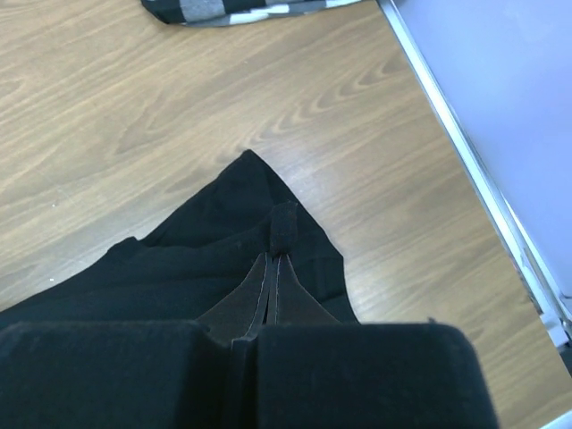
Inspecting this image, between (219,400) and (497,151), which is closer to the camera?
(219,400)

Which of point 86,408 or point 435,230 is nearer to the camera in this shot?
point 86,408

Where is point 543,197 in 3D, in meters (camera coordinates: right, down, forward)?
(0.251, -0.019, 0.340)

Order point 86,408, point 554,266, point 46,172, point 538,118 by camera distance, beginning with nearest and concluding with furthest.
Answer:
point 86,408 → point 538,118 → point 46,172 → point 554,266

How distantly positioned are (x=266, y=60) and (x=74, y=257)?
10.85 inches

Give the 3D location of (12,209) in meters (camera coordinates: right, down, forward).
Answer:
(-0.272, -0.007, 0.341)

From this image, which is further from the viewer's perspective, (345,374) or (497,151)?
(497,151)

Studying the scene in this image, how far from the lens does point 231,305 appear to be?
0.299ft

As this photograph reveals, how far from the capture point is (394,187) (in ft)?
1.186

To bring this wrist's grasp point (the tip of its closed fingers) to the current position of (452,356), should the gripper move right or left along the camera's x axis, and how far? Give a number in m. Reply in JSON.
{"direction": "right", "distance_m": 0.021}

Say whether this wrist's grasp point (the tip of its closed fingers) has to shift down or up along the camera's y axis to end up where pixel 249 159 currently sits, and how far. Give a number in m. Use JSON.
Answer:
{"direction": "up", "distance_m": 0.076}

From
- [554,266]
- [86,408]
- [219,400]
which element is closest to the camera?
[86,408]

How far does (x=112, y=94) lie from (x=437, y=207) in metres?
0.351

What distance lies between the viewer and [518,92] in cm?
30.8

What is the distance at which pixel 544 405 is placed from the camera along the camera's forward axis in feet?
1.205

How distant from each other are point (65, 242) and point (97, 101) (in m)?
0.144

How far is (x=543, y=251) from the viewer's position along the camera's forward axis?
0.374 metres

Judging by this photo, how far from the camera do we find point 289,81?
1.173 feet

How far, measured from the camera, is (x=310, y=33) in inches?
14.15

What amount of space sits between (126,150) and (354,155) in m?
0.229

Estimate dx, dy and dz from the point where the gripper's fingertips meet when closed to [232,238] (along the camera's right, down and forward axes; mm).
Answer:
(-41, -1, 150)

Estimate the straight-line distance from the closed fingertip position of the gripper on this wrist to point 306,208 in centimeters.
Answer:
21.0

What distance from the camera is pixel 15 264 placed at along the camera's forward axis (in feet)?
1.116

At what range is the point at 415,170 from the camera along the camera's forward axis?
36.3 cm

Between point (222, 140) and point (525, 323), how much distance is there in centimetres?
37.0

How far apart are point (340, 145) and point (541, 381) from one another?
327 millimetres

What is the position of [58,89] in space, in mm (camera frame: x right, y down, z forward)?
(-229, -126, 345)
